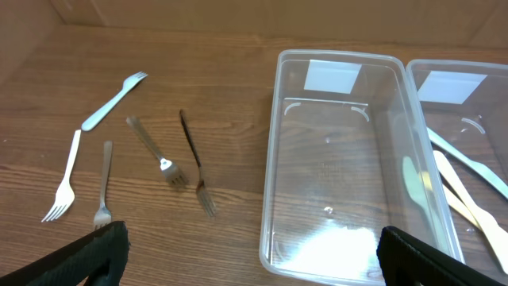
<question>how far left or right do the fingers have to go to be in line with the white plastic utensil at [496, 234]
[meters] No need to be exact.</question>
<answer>0.32 meters right</answer>
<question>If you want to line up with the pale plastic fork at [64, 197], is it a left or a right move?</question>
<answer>left</answer>
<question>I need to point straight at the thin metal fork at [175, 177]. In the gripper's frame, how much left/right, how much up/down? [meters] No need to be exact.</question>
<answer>0.12 meters left and 0.15 meters down</answer>
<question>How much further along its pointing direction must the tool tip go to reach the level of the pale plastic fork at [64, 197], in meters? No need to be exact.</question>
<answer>0.23 meters</answer>
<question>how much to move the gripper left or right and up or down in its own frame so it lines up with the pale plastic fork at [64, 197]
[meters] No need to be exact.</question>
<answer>0.28 meters left and 0.16 meters down</answer>
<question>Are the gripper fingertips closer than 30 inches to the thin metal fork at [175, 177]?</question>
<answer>yes</answer>
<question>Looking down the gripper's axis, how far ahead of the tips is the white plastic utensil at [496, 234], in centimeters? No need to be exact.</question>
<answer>18 centimeters</answer>
